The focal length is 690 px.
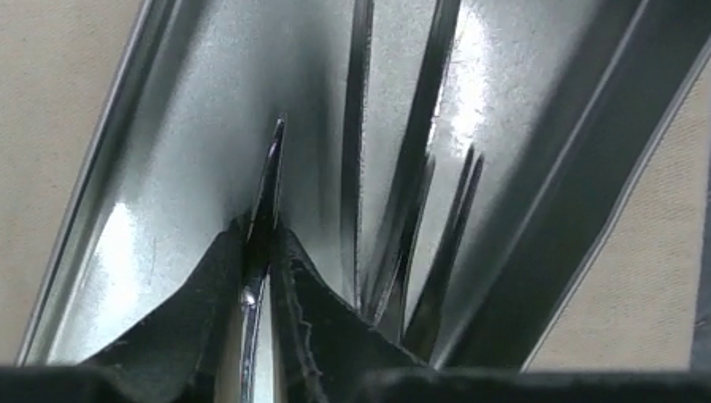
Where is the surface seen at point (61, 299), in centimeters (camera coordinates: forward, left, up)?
(15.2, 6.8, -2.3)

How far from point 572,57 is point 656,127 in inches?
0.85

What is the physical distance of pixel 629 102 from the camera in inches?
5.71

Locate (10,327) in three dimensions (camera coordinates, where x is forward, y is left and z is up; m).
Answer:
(0.153, 0.081, -0.030)

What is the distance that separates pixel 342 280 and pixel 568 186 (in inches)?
2.05

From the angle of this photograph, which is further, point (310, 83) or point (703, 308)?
point (703, 308)

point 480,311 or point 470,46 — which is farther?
point 480,311

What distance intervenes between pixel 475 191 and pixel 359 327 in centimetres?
6.6

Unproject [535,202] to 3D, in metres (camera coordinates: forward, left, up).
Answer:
(0.153, -0.038, 0.000)

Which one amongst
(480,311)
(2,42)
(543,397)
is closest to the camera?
(543,397)

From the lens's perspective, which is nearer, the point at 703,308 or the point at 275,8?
the point at 275,8

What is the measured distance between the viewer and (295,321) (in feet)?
0.306

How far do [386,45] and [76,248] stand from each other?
0.081 meters

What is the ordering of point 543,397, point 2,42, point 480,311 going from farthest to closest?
point 480,311 > point 2,42 > point 543,397

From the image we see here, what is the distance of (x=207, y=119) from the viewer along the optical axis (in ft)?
0.462

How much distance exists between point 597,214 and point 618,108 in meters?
0.022

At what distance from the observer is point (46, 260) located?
14.8 centimetres

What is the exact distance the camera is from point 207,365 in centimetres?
7.5

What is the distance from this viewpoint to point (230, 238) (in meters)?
0.136

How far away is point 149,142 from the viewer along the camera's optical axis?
141 mm

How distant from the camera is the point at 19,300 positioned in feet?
0.494

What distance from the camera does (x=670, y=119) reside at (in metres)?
0.144

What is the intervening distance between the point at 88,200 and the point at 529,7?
0.328ft
